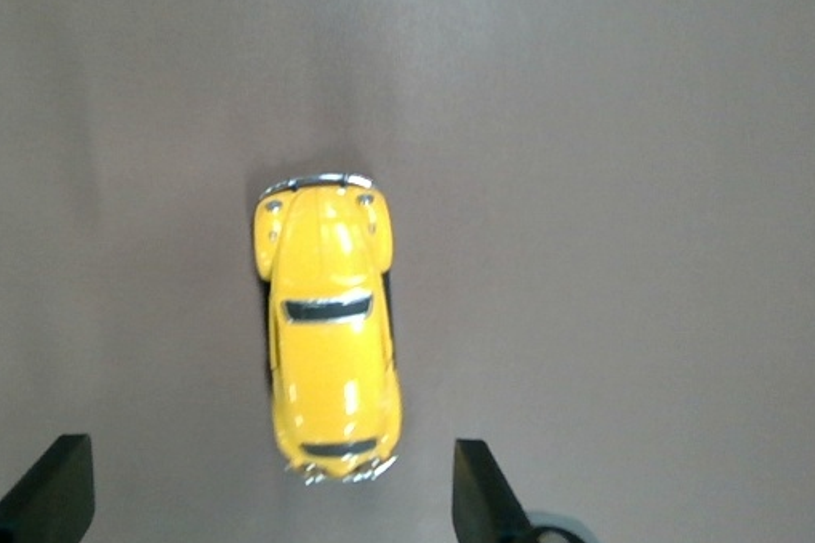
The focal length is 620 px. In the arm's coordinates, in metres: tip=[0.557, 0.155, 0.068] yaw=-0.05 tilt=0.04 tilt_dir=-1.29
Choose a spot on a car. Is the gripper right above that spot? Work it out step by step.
Car: pixel (330, 343)
Where the gripper would land: (283, 389)
Error right in the image ~ 0.015 m
Error up in the image ~ 0.016 m
Image right, in the arm's axes = (cos(yaw), sin(yaw)) = (cos(-0.05), sin(-0.05)) = (0.999, -0.050)
Image up, in the arm's axes = (-sin(yaw), cos(yaw)) = (0.050, 0.999)
Move = error right * image right + error up * image up = 0.015 * (0.999, -0.050) + 0.016 * (0.050, 0.999) = (0.016, 0.015) m
Target = tip + move = (0.557, 0.155) + (0.016, 0.015) = (0.573, 0.170) m
Distance to move = sqrt(0.016**2 + 0.015**2) = 0.022 m
Lined up (within 0.02 m)? 0.022 >= 0.02, so no
